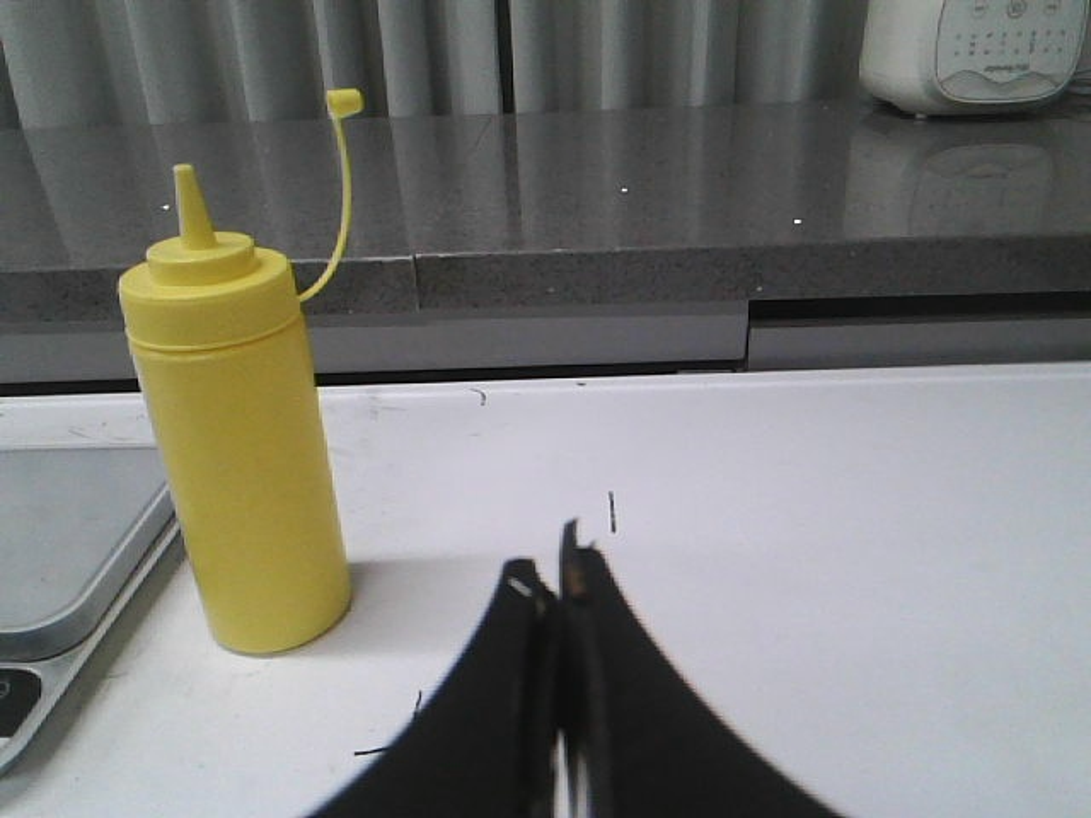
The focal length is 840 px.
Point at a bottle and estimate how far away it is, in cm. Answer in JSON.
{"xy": [213, 316], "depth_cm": 29.8}
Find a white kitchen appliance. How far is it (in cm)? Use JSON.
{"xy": [938, 55], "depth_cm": 84.3}
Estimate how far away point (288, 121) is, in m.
1.115
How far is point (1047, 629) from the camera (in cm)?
35.7
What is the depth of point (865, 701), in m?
0.328
